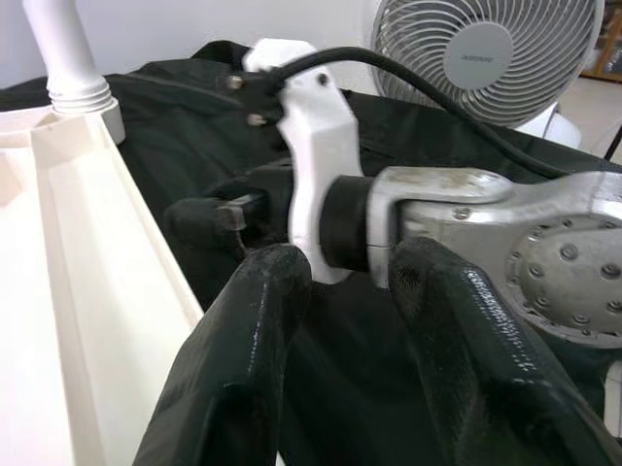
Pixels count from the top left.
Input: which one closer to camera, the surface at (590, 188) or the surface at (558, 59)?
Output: The surface at (590, 188)
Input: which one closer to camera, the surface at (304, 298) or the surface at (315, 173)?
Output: The surface at (304, 298)
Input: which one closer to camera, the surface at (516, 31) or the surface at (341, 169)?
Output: The surface at (341, 169)
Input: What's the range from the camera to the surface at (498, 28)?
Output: 449mm
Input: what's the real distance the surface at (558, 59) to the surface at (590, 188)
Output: 420mm
